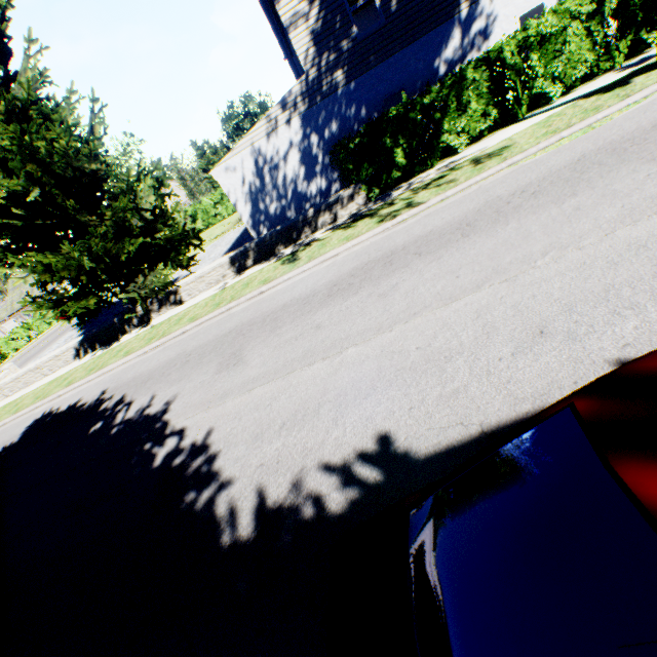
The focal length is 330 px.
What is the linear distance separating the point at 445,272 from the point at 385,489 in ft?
11.8

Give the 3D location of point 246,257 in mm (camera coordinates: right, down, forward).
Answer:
(-2911, -2545, 11719)

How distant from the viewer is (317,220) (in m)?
11.1

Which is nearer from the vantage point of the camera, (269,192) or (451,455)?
(451,455)

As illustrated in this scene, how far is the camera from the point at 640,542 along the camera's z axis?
0.78 m

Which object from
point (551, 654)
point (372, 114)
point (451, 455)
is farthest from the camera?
point (372, 114)

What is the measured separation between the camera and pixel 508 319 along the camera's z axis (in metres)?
3.78

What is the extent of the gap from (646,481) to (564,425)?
0.28 metres

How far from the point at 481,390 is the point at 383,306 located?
246cm

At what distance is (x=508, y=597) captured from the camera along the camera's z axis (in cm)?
94

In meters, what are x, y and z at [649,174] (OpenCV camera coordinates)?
(4.60, -2.22, 4.71)

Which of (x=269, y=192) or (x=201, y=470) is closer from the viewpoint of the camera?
(x=201, y=470)

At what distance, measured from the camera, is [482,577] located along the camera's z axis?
1.03m

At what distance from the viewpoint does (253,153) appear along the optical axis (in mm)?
13180

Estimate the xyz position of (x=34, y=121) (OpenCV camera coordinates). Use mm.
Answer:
(-8687, -6110, 9703)

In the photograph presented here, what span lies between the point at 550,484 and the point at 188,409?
5.85 metres

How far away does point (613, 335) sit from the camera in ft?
9.83

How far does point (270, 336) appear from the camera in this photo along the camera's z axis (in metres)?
6.61

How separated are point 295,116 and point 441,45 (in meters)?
5.68

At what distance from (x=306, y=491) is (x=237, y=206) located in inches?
529

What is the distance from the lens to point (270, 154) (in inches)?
520

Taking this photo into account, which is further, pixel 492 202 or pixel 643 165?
pixel 492 202

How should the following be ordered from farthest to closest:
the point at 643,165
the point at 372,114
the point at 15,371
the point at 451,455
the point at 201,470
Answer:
the point at 15,371 > the point at 372,114 > the point at 643,165 > the point at 201,470 > the point at 451,455
